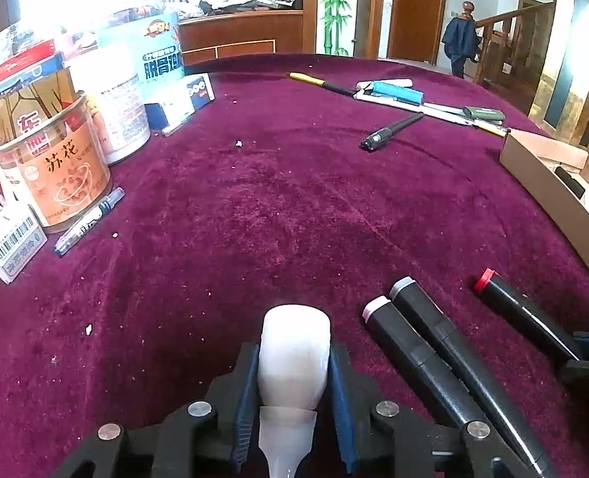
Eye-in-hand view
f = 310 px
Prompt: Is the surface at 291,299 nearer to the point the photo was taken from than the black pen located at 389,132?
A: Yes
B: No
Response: A

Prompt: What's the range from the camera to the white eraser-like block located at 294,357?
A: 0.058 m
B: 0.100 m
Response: B

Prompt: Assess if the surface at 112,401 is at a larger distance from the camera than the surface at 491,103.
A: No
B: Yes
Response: A

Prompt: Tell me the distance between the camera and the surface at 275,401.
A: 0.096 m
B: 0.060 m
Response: A

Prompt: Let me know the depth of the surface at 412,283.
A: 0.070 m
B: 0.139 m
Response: B

